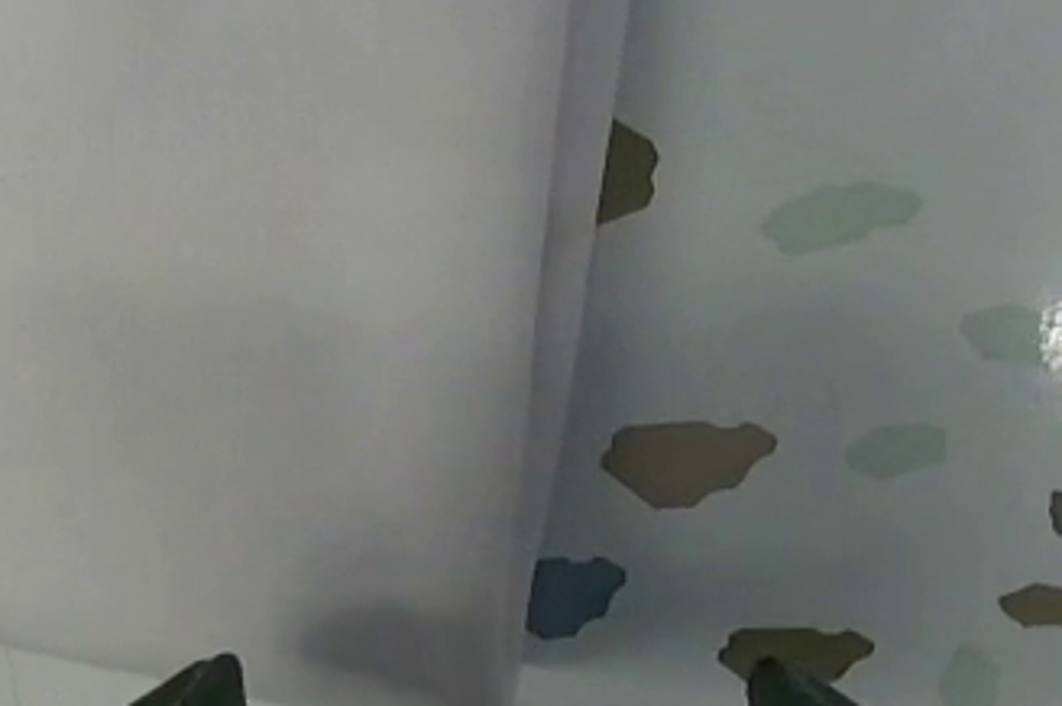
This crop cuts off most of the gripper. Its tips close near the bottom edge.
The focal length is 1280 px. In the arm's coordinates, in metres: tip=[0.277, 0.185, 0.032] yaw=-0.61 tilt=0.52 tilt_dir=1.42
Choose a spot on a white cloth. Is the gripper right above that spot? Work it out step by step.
White cloth: at (21, 176)
Where the gripper would land: (534, 612)
Gap right in the image ≈ -0.059 m
Gap up in the image ≈ 0.055 m
Image right, in the arm's axes = (cos(yaw), sin(yaw)) = (cos(-0.61), sin(-0.61)) = (0.820, -0.573)
Image up, in the arm's axes = (-sin(yaw), cos(yaw)) = (0.573, 0.820)
Move = gap right × image right + gap up × image up = -0.059 × (0.820, -0.573) + 0.055 × (0.573, 0.820) = (-0.017, 0.079) m
Goal = tip + move = (0.277, 0.185) + (-0.017, 0.079) = (0.260, 0.264) m
Distance to move = √((-0.017)² + 0.079²) = 0.081 m
Lined up (within 0.02 m)? 0.081 ≥ 0.02, so no
